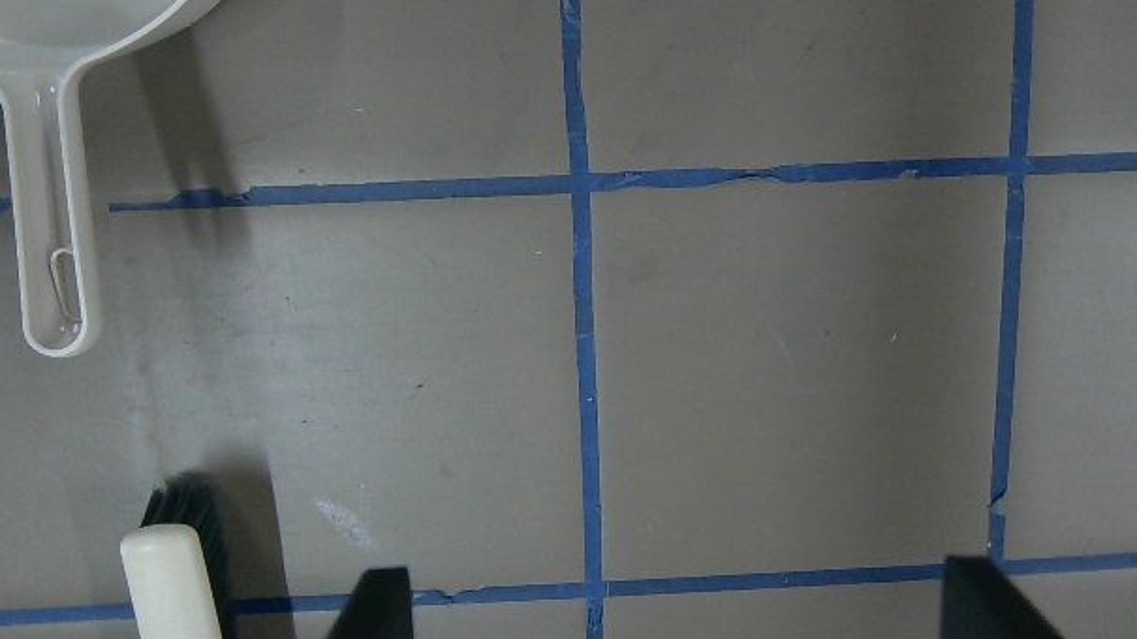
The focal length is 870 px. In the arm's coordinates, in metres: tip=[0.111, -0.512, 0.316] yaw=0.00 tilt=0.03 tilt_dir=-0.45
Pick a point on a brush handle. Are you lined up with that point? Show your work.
Brush handle: pixel (160, 557)
Where the gripper would land: (611, 299)
Offset right in the picture ≈ -0.233 m
Offset up in the picture ≈ -0.118 m
Picture right, in the arm's axes = (cos(yaw), sin(yaw)) = (cos(0.00), sin(0.00)) = (1.000, 0.000)
Picture up, in the arm's axes = (-sin(yaw), cos(yaw)) = (0.000, 1.000)
Move = offset right × picture right + offset up × picture up = -0.233 × (1.000, 0.000) + (-0.118) × (0.000, 1.000) = (-0.233, -0.118) m
Goal = tip + move = (0.111, -0.512) + (-0.233, -0.118) = (-0.122, -0.630) m
Distance to move = √((-0.233)² + (-0.118)²) = 0.261 m
Lined up (within 0.02 m)? 0.261 ≥ 0.02, so no
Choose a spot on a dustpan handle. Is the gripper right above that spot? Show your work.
Dustpan handle: pixel (47, 173)
Where the gripper would land: (611, 299)
Offset right in the picture ≈ -0.252 m
Offset up in the picture ≈ 0.077 m
Picture right, in the arm's axes = (cos(yaw), sin(yaw)) = (cos(0.00), sin(0.00)) = (1.000, 0.000)
Picture up, in the arm's axes = (-sin(yaw), cos(yaw)) = (0.000, 1.000)
Move = offset right × picture right + offset up × picture up = -0.252 × (1.000, 0.000) + 0.077 × (0.000, 1.000) = (-0.252, 0.077) m
Goal = tip + move = (0.111, -0.512) + (-0.252, 0.077) = (-0.141, -0.435) m
Distance to move = √((-0.252)² + 0.077²) = 0.264 m
Lined up (within 0.02 m)? 0.264 ≥ 0.02, so no
